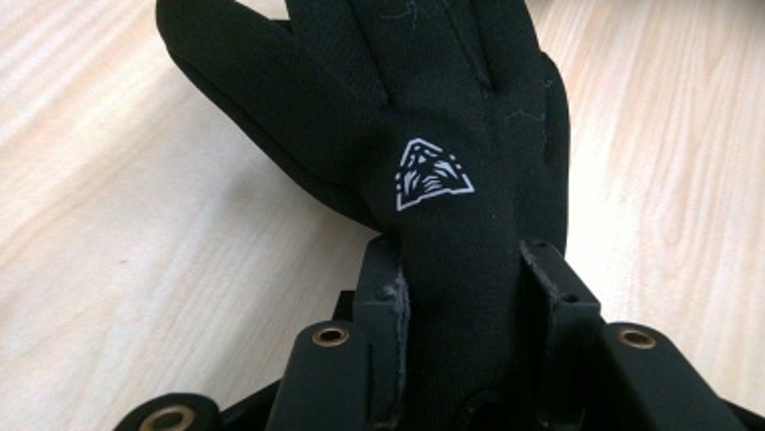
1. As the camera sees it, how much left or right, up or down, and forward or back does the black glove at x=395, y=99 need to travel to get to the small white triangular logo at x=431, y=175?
Right 0.8cm; down 2.0cm; back 1.3cm
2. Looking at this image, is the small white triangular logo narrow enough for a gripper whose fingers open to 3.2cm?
Yes
